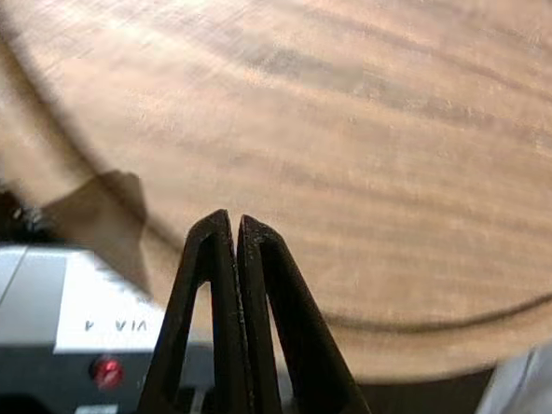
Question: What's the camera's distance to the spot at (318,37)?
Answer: roughly 7.3 inches

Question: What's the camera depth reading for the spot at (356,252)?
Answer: roughly 7.8 inches

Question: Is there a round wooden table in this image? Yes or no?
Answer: yes

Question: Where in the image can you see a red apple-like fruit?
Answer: no red apple-like fruit in this image

